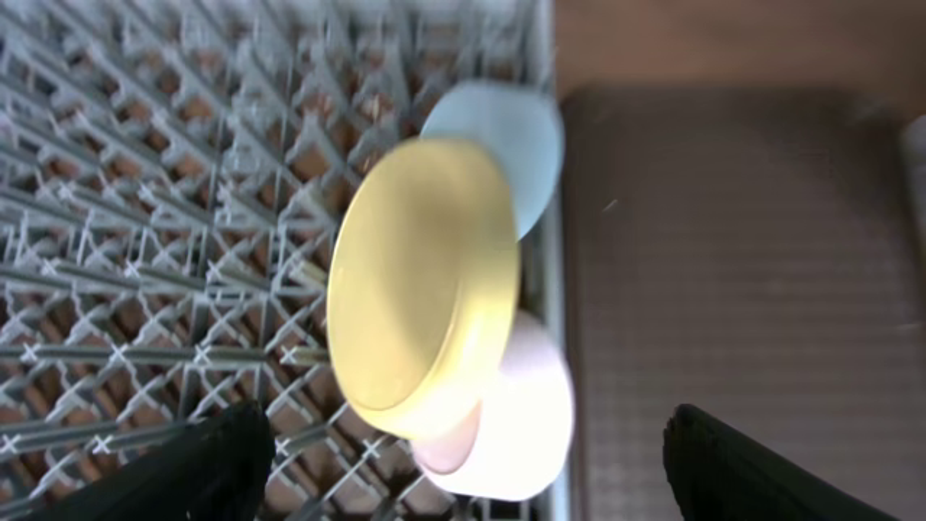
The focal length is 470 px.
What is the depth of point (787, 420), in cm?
35.6
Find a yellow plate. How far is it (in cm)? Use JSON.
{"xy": [423, 284], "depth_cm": 24.1}
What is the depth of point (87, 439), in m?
0.335
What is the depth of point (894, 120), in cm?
41.3
